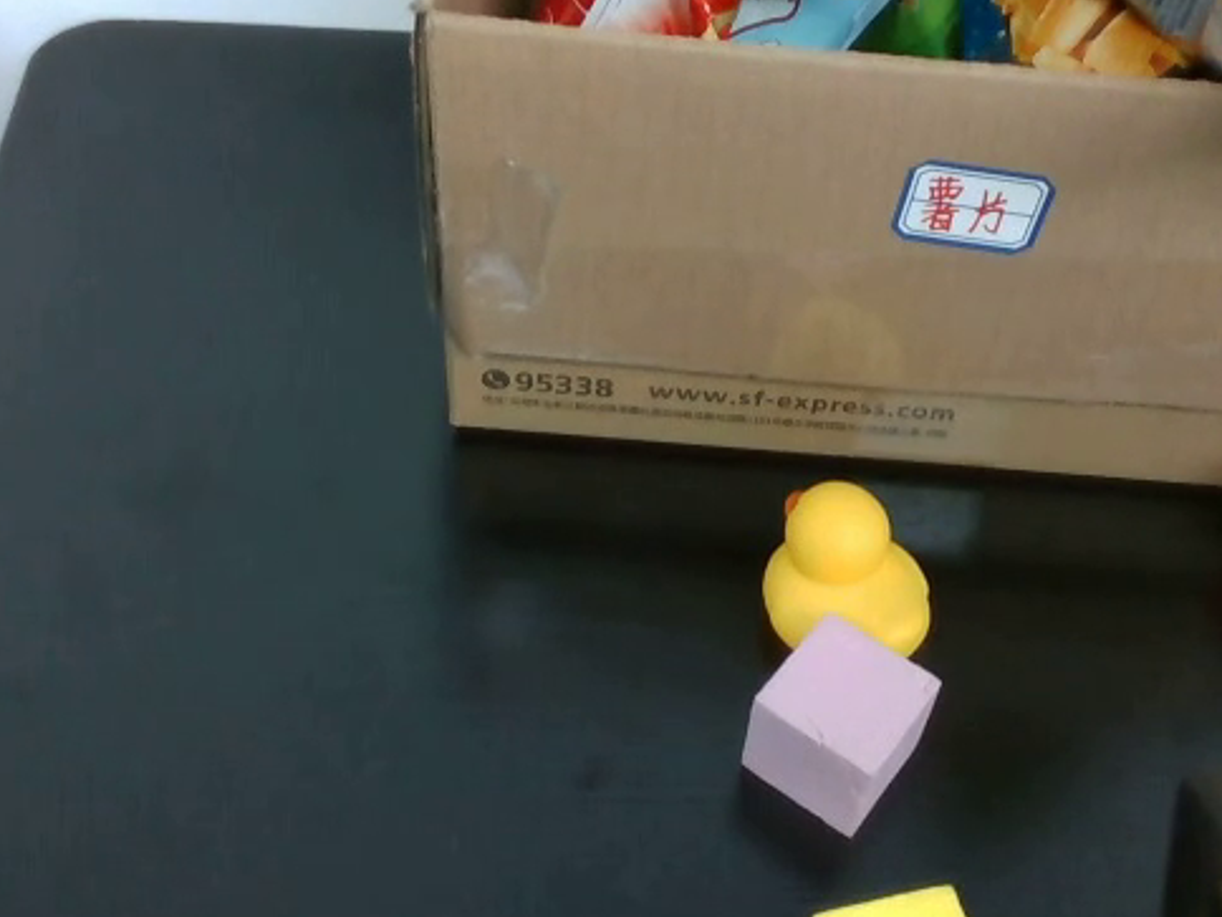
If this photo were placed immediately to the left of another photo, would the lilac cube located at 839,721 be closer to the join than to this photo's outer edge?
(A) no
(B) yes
B
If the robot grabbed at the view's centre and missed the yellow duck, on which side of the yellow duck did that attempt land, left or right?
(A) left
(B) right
A
